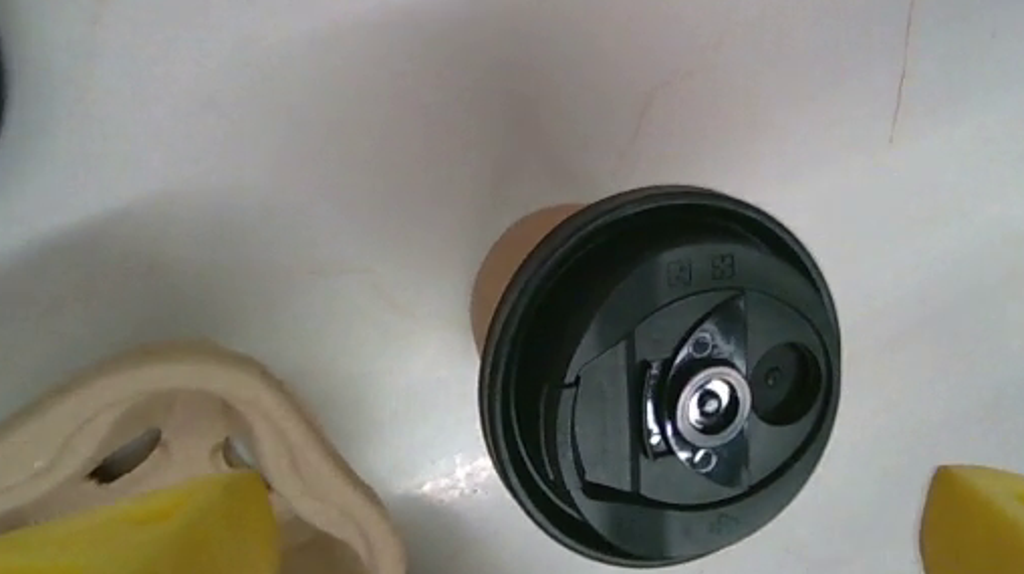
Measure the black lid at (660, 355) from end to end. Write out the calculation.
True size ≈ 8.1 cm
Endpoints: (660, 188), (660, 564)
Apparent size = 564 - 188 = 376 px
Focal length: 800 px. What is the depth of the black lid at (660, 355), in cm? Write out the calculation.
Distance from the camera = focal length · true size / apparent size = 800 · 8.1 / 376 = 17.2 cm
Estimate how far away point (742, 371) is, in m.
0.17
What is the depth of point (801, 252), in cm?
18.6
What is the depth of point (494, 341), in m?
0.17
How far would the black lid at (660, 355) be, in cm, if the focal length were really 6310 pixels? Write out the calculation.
Distance from the camera = focal length · true size / apparent size = 6310 · 8.1 / 376 = 135.9 cm
